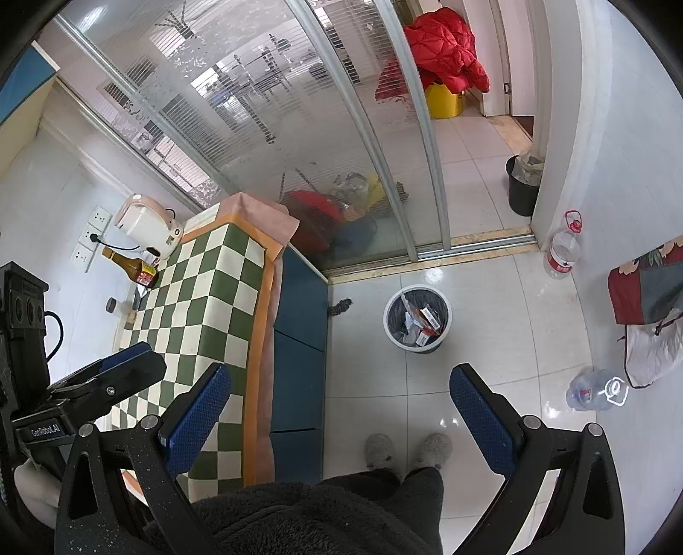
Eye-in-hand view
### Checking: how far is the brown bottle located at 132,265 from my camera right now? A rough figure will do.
Somewhere near 72 cm.

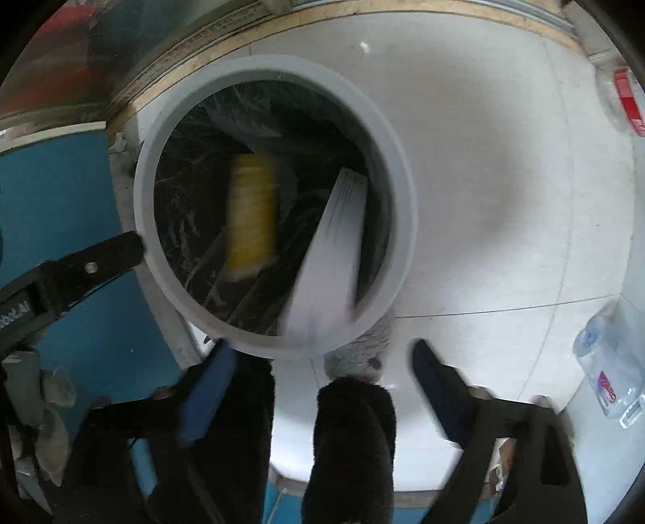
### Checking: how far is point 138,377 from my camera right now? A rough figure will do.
Somewhere near 51 cm.

